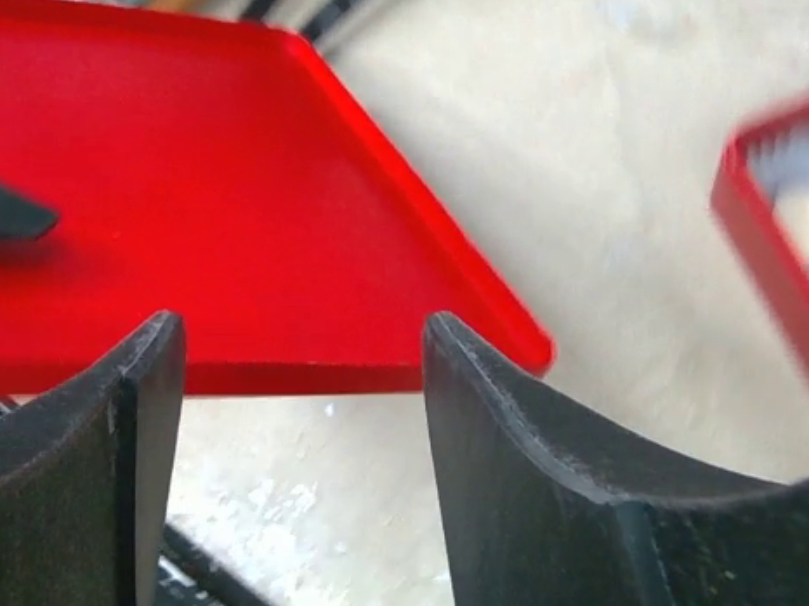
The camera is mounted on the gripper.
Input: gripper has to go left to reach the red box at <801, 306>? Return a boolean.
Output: false
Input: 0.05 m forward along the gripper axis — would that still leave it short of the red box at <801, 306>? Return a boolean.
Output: true
